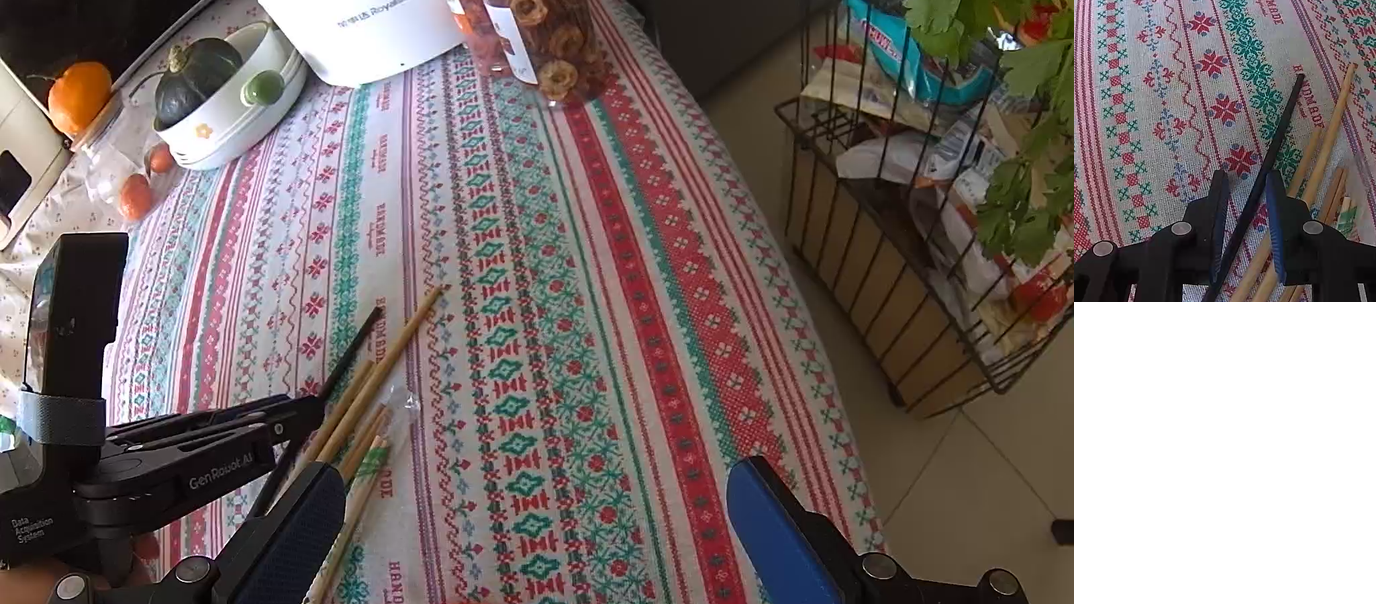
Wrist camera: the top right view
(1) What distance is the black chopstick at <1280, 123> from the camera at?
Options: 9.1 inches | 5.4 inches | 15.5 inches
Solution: 5.4 inches
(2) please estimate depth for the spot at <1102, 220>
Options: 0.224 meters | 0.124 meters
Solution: 0.124 meters
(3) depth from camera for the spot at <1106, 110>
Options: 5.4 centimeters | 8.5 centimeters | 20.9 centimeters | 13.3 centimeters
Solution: 13.3 centimeters
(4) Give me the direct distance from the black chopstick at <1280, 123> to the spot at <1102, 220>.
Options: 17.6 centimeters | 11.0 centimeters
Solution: 11.0 centimeters
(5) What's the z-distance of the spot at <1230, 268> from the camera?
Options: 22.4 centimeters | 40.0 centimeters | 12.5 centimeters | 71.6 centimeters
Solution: 12.5 centimeters
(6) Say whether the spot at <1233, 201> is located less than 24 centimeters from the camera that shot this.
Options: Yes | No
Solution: Yes
